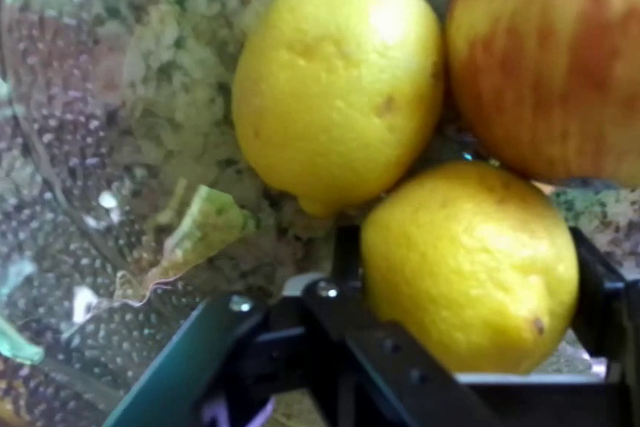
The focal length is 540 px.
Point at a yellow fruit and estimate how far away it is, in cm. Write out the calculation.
Pixel: (470, 258)
Edge pixels: (386, 198), (564, 332)
Apparent span = √((564 - 386)² + (332 - 198)²) = 223 px
Actual span ≈ 5.6 cm
Distance = focal length · actual span / apparent span = 540 · 5.6 / 223 = 13.6 cm
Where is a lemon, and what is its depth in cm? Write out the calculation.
Pixel: (337, 76)
Edge pixels: (258, 25), (426, 144)
Apparent span = √((426 - 258)² + (144 - 25)²) = 206 px
Actual span ≈ 5.3 cm
Distance = focal length · actual span / apparent span = 540 · 5.3 / 206 = 13.9 cm
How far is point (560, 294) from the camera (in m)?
0.135
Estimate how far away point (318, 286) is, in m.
0.123
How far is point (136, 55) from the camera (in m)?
0.175
